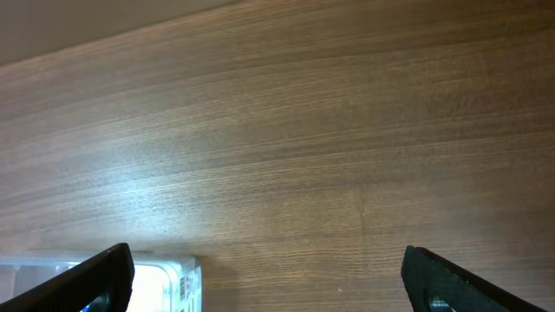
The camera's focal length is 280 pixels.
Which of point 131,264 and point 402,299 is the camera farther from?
point 402,299

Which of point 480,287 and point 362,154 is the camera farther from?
point 362,154

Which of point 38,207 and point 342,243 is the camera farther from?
point 38,207

